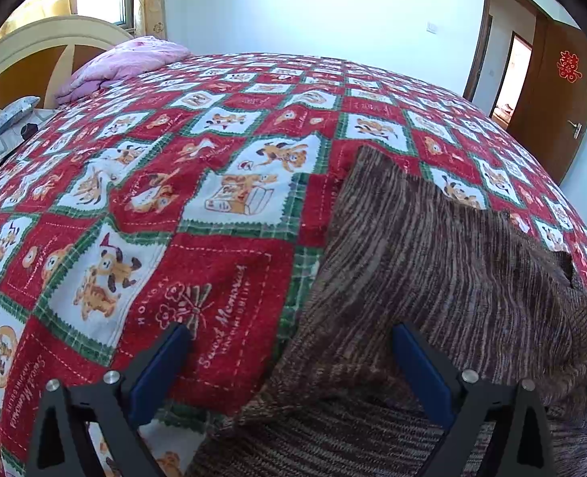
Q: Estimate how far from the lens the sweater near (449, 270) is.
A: Roughly 12.3 cm from the viewpoint.
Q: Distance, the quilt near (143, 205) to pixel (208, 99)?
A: That's roughly 28.1 cm.
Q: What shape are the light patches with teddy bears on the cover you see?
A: They are roughly square.
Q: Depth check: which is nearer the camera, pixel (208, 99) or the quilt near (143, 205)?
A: The quilt near (143, 205) is the nearer one.
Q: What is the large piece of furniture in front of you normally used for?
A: Sleeping or resting
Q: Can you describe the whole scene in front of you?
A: You are looking across a bed covered with a red patterned quilt with teddy bears on it. A dark brown piece of fabric lies bunched up near your gripper, and a folded pink item sits toward the far left. Behind the bed are a pale wall and a brown door with a red decoration.
